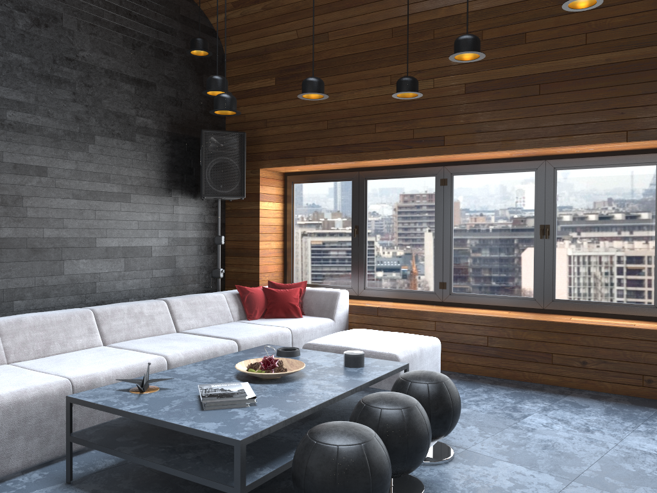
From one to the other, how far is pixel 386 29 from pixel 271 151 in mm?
1754

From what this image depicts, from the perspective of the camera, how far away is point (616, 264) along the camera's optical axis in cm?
485

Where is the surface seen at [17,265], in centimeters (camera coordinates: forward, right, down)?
(451, -247, 16)

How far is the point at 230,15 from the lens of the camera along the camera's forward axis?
20.1 feet

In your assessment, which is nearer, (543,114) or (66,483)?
(66,483)

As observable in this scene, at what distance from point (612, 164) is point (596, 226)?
54 cm

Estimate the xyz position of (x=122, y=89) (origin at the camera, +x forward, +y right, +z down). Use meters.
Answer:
(5.33, -1.93, -1.46)

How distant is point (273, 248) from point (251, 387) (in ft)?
11.9

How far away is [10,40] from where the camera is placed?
445 centimetres

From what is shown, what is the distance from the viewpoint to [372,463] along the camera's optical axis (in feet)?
7.06

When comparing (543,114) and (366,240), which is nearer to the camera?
(543,114)

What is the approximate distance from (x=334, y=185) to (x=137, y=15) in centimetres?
260

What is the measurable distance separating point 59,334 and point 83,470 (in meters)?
1.14

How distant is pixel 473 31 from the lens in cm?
501

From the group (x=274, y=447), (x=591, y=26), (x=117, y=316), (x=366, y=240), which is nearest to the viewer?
(x=274, y=447)

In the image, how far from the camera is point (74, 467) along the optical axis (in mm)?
2994

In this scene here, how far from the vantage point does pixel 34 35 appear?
15.1 feet

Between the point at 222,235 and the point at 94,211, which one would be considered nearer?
the point at 94,211

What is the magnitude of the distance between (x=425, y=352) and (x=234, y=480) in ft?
7.25

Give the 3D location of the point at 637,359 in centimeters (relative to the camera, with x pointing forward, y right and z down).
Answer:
(436, 237, 88)

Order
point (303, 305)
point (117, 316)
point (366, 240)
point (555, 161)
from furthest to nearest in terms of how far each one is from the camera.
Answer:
point (366, 240)
point (303, 305)
point (555, 161)
point (117, 316)

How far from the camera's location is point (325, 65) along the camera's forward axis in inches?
229

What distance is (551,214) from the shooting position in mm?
5107
